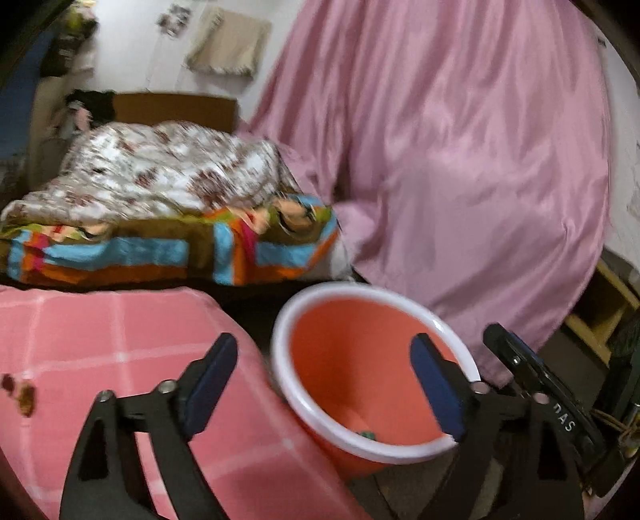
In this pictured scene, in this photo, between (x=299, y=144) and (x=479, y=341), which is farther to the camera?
(x=299, y=144)

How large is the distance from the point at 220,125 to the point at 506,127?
241.9 cm

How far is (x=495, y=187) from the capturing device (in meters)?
0.398

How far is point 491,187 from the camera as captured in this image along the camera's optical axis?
0.404m

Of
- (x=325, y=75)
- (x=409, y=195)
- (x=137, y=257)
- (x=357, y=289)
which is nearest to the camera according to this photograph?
(x=357, y=289)

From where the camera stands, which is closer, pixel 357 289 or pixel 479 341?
pixel 357 289

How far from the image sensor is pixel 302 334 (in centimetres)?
31.0

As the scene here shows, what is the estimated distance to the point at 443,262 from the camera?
0.508 metres

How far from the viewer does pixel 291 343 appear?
26.9cm

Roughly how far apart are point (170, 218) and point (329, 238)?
442mm

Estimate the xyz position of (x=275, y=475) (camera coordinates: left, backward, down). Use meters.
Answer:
(0.031, -0.121, 0.139)

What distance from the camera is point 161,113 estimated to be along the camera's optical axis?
1544mm

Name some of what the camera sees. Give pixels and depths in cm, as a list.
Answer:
- floral quilt (160,168): 66.1 cm
- orange waste bin (352,320): 39.2 cm
- striped blanket (160,252): 47.0 cm
- pink curtain (460,160): 45.4 cm

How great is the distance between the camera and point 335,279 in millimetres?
756

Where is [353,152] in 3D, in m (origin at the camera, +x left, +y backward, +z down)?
(-0.154, -1.077, -0.562)

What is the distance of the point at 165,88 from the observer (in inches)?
58.75

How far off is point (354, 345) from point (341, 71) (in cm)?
121.7

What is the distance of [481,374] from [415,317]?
0.962 ft
